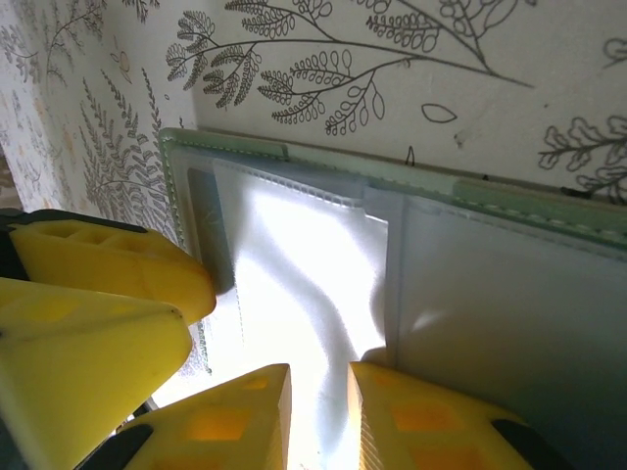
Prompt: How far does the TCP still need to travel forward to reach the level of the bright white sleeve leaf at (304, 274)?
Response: 1.8 cm more.

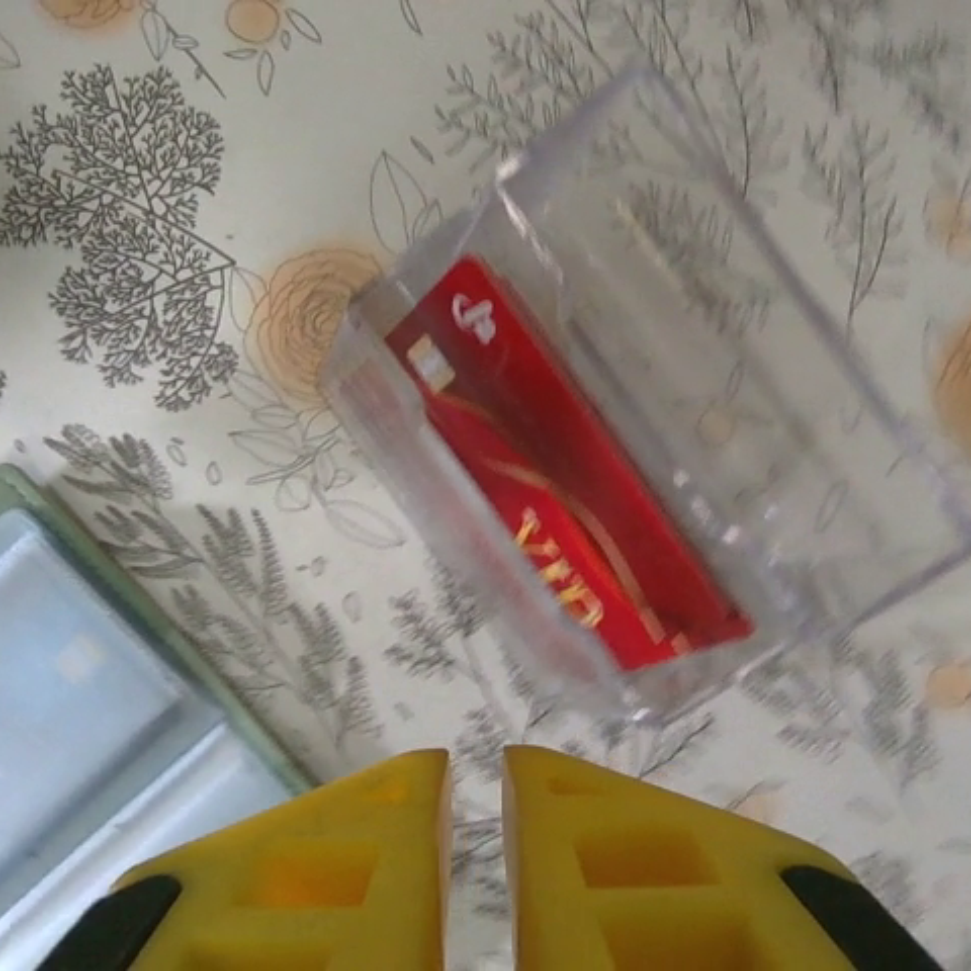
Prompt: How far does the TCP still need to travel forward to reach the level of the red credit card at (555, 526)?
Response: 7.6 cm more.

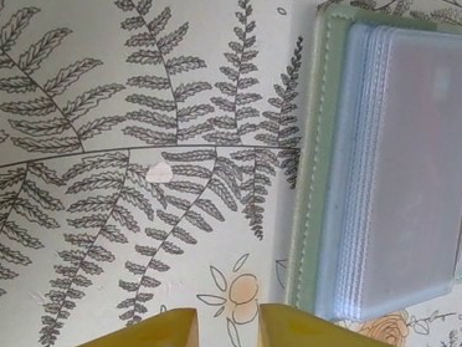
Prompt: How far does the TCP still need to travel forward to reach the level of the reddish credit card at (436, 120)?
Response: 8.0 cm more.

